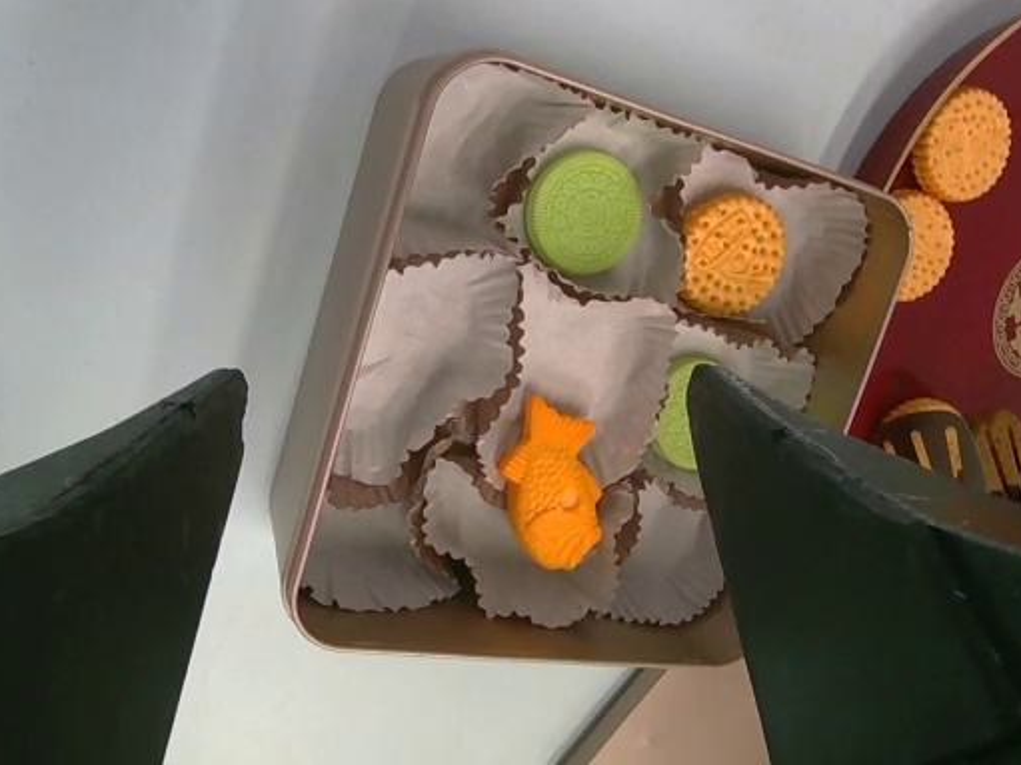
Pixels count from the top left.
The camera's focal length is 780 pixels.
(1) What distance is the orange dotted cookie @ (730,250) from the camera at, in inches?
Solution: 11.7 in, roughly.
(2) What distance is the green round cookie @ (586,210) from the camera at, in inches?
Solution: 10.9 in, roughly.
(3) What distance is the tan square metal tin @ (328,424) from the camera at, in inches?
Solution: 8.7 in, roughly.
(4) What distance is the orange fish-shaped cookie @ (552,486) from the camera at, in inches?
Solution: 11.1 in, roughly.
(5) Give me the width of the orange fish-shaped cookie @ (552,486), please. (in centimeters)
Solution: My estimate is 3.5 cm.
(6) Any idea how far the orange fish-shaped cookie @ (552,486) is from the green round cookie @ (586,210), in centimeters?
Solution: About 10.0 cm, straight-line.
